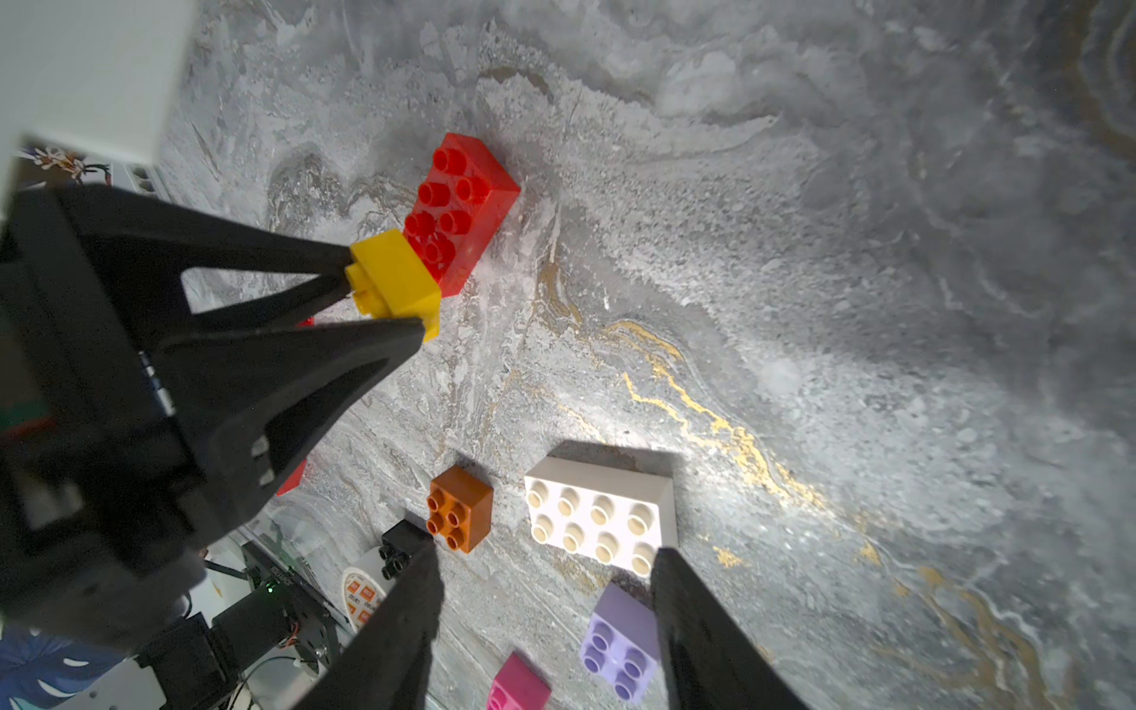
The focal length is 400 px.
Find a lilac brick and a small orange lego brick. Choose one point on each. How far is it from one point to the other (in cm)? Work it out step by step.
Lilac brick: at (621, 657), depth: about 17.7 cm
Small orange lego brick: at (459, 501), depth: about 21.7 cm
Difference in the image plane: about 9.6 cm
Depth difference = 21.7 - 17.7 = 4.0 cm
Straight-line distance = sqrt(difference in the image plane^2 + depth difference^2) = sqrt(9.6^2 + 4.0^2) = 10.4 cm
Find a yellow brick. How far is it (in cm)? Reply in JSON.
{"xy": [396, 289], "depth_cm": 15.0}
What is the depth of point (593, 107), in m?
0.147
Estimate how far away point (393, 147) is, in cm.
20.7
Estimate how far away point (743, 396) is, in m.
0.142
